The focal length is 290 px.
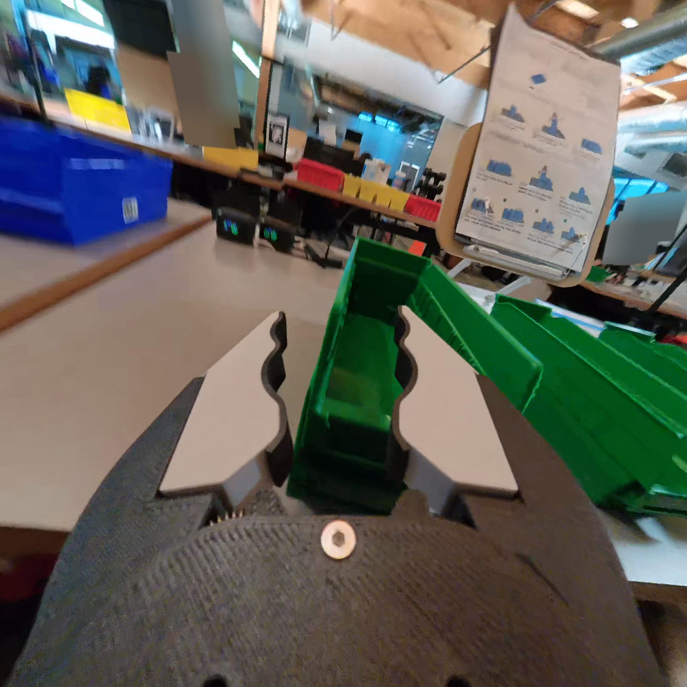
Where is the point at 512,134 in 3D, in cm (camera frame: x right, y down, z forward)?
(31.1, -38.3, 52.9)

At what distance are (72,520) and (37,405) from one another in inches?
4.02

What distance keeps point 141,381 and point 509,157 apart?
0.672 meters

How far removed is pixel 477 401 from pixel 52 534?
0.754ft

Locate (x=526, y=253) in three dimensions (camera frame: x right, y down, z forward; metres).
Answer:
(0.351, -0.172, 0.553)

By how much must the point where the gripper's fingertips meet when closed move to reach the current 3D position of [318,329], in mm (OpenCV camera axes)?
(-36, -6, 261)

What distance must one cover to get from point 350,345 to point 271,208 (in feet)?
1.644

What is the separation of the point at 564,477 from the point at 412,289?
34.5cm

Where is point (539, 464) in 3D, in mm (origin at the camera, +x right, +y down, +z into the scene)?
(46, 28, 67)

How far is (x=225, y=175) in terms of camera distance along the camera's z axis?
5.513ft

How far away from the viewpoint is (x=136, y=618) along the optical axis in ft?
0.136

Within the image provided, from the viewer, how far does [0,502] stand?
160 millimetres

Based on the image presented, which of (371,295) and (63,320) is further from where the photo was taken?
(371,295)

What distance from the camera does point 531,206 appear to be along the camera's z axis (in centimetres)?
54.5

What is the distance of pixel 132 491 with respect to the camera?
61 millimetres

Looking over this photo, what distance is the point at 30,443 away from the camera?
0.618ft

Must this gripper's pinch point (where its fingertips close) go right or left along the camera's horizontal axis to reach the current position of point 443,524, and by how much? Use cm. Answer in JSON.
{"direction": "right", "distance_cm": 1.8}

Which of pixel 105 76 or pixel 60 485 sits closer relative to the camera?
pixel 60 485

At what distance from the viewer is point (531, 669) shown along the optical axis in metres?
0.038

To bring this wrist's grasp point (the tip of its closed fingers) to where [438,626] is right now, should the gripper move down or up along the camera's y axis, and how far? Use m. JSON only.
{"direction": "down", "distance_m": 0.055}

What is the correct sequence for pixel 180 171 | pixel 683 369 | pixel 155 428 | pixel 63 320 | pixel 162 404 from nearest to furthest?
pixel 155 428
pixel 162 404
pixel 63 320
pixel 683 369
pixel 180 171

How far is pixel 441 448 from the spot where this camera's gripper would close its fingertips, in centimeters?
9.5

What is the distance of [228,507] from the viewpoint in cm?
6.4

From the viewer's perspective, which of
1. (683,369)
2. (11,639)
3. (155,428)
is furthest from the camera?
(11,639)

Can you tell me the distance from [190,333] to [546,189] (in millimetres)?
662

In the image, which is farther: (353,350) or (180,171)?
(180,171)

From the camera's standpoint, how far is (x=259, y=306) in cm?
42.3
